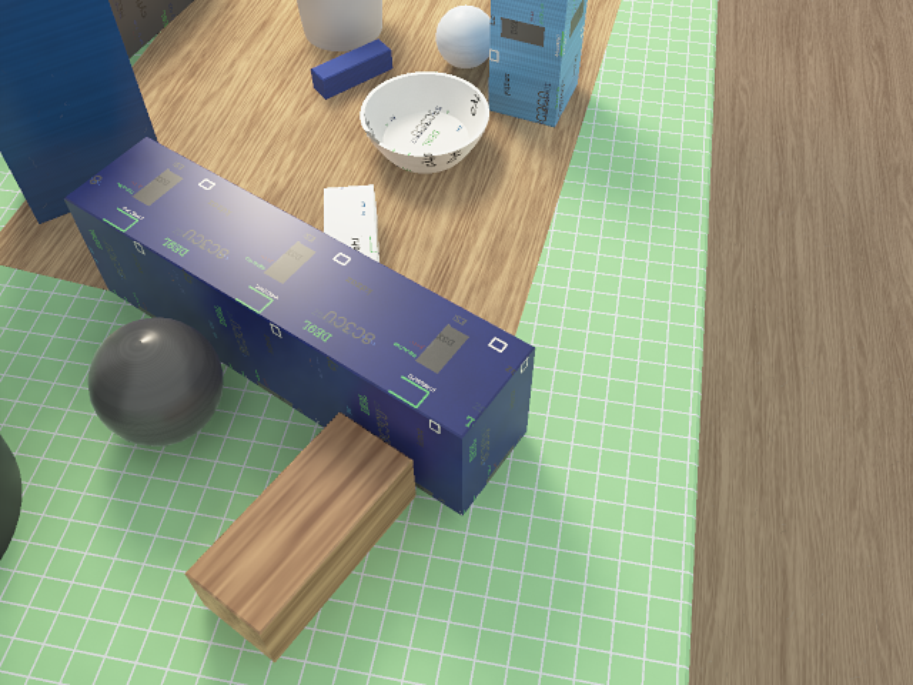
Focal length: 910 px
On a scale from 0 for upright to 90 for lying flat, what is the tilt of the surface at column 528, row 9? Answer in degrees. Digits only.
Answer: 0
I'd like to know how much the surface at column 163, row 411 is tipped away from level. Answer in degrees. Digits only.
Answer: 65
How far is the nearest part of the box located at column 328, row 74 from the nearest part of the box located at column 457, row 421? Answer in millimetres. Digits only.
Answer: 138
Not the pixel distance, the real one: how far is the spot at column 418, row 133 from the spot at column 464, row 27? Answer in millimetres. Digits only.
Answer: 78
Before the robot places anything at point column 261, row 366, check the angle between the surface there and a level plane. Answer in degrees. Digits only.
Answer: 90
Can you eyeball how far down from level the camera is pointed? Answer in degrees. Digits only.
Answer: 54
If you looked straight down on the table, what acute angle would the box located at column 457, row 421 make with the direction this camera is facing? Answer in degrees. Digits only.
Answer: 54
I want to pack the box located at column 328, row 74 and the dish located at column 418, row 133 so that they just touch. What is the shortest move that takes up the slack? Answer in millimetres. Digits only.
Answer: 37
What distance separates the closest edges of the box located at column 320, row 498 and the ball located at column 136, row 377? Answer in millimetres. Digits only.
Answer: 53
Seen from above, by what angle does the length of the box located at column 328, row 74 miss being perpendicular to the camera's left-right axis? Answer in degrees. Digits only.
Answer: 54
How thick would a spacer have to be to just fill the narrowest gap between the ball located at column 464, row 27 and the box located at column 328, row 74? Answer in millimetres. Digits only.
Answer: 30
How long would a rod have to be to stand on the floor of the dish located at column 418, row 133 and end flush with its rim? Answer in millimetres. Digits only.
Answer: 21
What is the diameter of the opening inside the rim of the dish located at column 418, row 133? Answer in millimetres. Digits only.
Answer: 74
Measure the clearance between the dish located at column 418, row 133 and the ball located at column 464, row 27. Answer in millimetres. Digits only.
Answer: 27
